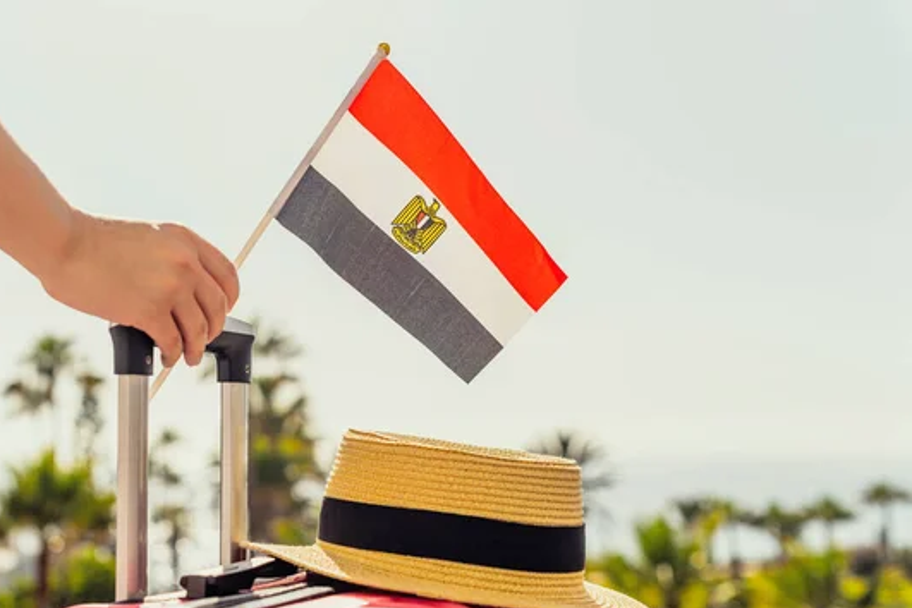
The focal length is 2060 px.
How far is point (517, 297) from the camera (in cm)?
175.9
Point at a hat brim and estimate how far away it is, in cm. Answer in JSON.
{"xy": [468, 584], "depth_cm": 137.6}
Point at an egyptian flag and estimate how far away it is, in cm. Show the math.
Pixel: (418, 225)
Edge pixels: (339, 119), (507, 342)
Apparent size = √((507 - 339)² + (342 - 119)²) = 279 px
Actual size ≈ 22.9 cm
Distance from the camera = focal length · actual size / apparent size = 2060 · 22.9 / 279 = 169.1 cm
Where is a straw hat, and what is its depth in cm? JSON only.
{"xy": [461, 528], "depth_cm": 139.8}
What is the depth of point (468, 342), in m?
1.73
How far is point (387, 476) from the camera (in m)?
1.41
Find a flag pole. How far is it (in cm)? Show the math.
Pixel: (294, 177)
Edge pixels: (150, 397), (387, 43)
Apparent size = √((387 - 150)² + (397 - 43)²) = 426 px
Actual size ≈ 34.6 cm
Distance from the camera = focal length · actual size / apparent size = 2060 · 34.6 / 426 = 167.3 cm
